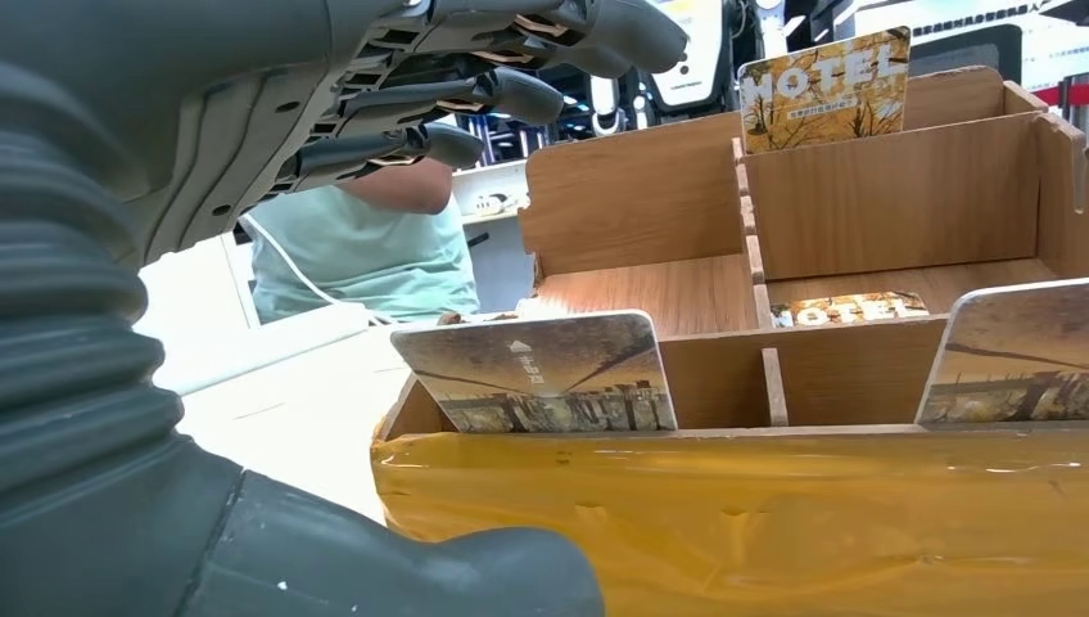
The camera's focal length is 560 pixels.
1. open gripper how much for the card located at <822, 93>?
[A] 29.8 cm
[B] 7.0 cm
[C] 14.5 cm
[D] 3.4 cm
D
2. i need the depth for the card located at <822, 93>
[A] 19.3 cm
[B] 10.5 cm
A
